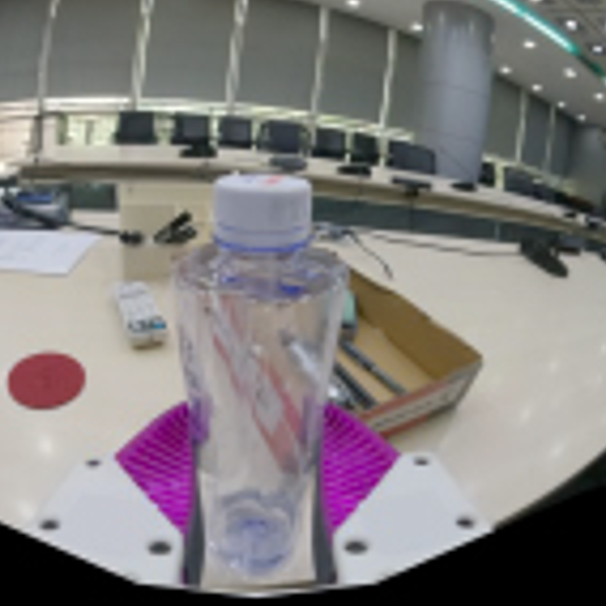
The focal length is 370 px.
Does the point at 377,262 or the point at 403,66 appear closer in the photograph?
the point at 377,262

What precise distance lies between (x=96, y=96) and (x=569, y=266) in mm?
5376

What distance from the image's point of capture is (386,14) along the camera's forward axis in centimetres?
435.7

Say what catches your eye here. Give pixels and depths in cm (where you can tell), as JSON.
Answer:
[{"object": "clear plastic water bottle", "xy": [258, 360]}, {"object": "cardboard box", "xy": [411, 356], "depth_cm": 48.1}, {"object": "red round coaster", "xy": [49, 381], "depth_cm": 31.1}, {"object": "pale table", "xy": [36, 445], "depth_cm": 24.3}]

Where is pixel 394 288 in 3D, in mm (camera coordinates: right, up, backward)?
(174, 25, -690)

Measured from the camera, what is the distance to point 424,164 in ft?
11.157

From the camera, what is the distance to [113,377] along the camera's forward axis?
0.349 m

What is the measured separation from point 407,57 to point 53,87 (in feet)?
19.118

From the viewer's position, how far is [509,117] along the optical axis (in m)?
6.280

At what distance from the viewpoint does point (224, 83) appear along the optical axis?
457.4 cm

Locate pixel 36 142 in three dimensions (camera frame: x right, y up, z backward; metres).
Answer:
(-3.543, 2.071, -3.697)

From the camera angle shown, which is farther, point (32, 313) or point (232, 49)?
point (232, 49)

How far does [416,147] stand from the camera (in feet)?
10.944

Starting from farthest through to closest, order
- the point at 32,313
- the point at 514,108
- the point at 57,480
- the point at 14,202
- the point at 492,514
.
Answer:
the point at 514,108 → the point at 14,202 → the point at 32,313 → the point at 492,514 → the point at 57,480

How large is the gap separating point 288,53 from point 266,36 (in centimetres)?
43.0

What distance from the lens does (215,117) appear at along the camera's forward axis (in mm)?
4681

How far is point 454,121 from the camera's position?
3846mm

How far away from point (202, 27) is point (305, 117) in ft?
6.988
